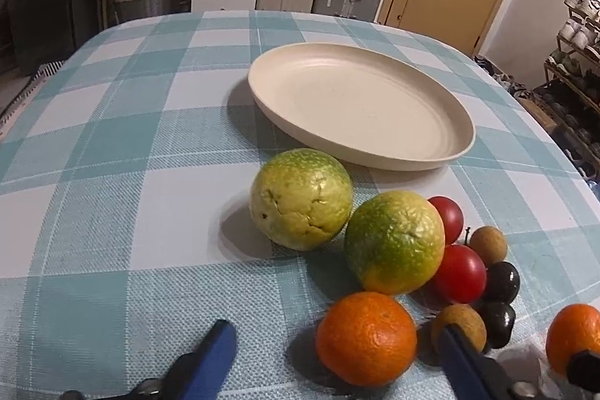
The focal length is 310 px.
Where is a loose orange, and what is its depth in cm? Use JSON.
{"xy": [367, 339], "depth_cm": 11.1}
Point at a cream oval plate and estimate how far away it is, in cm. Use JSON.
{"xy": [464, 139], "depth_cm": 24.6}
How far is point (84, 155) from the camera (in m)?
0.17
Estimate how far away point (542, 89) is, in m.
1.44
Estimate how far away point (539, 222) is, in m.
0.24
